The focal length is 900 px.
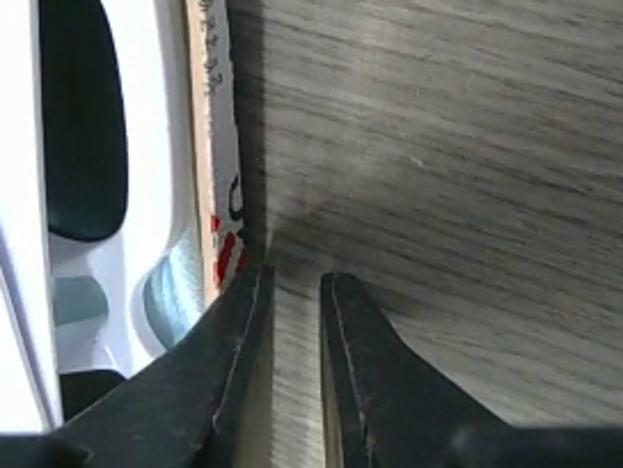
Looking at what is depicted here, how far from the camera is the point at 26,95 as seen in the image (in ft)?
0.398

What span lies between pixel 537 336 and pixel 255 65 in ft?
0.198

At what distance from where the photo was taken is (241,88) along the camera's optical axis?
0.472 feet

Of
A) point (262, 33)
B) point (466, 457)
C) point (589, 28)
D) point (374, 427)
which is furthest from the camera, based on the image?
point (262, 33)

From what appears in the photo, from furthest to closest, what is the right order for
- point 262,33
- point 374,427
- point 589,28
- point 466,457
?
point 262,33
point 589,28
point 374,427
point 466,457

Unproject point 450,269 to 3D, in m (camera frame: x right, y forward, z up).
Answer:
(0.021, 0.140, -0.005)

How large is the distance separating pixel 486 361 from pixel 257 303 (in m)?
0.040

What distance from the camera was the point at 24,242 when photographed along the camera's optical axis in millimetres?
131

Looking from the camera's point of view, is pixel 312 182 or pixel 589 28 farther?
pixel 312 182

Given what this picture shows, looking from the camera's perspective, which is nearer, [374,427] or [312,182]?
[374,427]

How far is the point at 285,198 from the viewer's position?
14.9cm

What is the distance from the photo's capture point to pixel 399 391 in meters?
0.093

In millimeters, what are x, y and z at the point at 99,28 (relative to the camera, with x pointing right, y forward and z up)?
(-30, 127, 29)

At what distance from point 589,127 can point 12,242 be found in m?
0.083

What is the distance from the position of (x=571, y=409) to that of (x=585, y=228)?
0.031m

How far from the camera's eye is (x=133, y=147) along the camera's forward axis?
0.431 ft

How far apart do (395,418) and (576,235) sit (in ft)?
0.180

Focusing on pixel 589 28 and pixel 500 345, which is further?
pixel 500 345

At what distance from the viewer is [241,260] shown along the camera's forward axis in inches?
6.22

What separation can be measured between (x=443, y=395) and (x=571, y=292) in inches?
1.89

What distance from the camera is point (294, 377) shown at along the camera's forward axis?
0.542 feet

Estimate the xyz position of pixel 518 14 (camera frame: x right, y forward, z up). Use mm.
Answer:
(28, 119, 29)

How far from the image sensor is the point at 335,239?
0.148 meters
